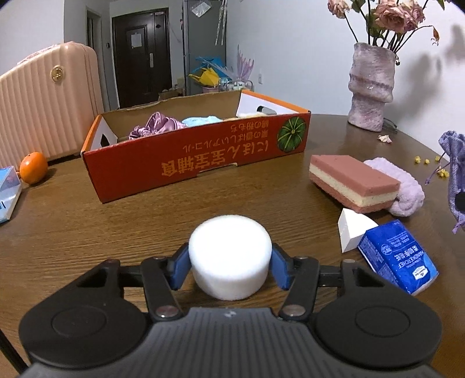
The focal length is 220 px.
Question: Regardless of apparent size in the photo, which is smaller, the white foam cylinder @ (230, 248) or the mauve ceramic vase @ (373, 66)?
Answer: white foam cylinder

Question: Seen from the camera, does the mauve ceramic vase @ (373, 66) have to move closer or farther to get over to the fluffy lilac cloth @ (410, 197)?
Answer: closer

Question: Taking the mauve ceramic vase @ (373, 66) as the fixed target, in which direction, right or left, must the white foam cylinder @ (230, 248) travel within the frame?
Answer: right

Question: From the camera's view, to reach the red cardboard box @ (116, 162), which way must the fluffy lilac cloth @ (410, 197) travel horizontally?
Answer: left

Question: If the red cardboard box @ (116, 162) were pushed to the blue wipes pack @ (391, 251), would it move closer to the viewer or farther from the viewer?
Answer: closer

